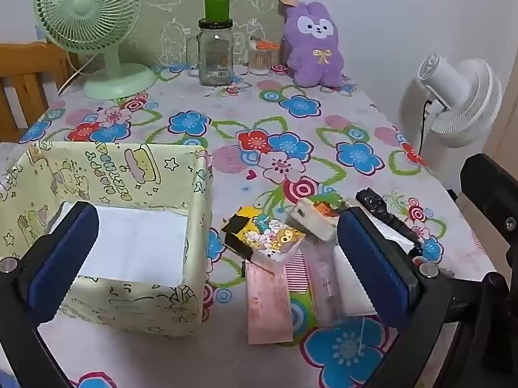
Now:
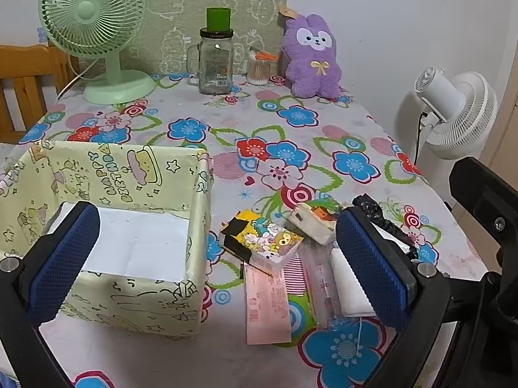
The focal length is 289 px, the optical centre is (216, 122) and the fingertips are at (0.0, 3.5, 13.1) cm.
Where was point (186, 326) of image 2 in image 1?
[186, 327]
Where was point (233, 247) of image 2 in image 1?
[235, 245]
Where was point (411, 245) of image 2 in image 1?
[415, 240]
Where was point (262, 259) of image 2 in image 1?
[263, 257]
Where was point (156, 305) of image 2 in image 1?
[154, 309]
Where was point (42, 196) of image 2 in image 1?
[41, 198]
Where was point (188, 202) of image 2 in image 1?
[188, 200]
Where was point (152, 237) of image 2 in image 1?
[152, 236]
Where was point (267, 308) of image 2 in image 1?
[268, 307]
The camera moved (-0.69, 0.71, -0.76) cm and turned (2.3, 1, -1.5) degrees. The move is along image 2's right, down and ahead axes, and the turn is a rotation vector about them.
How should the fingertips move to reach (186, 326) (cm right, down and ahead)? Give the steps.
In image 1: (186, 327)
Lens distortion: too large to triangulate
Estimated depth ≈ 17.9 cm
Right of the camera ≈ -2.3 cm
Down from the camera ≈ 15.6 cm
From the fingertips = (right, down, depth) - fingertips = (-2.3, 15.6, 17.9) - (0.0, 3.5, 13.1) = (-2.3, 12.1, 4.8) cm
Between the fingers? no
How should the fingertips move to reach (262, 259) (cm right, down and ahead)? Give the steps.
In image 1: (263, 257)
Lens distortion: significant, but it mostly cancels in the depth
With the camera's turn undone = (263, 257) rotated by (-2.3, -1, 1.5) degrees = (255, 272)
Shift in y = 272 - 259 = 13 px
Pixels from centre = 272 - 122 = 150 px
Depth = (focal length * move down - pixels from centre * move ahead) / shift = (289 * 0.71 - 150 * (-0.76)) / 13 = (205.19 - (-114)) / 13 = 319.19 / 13 = 24.6 cm
Right of the camera ≈ 4.3 cm
Down from the camera ≈ 12.9 cm
From the fingertips = (right, down, depth) - fingertips = (4.3, 12.9, 24.6) - (0.0, 3.5, 13.1) = (4.3, 9.4, 11.5) cm
Between the fingers? no
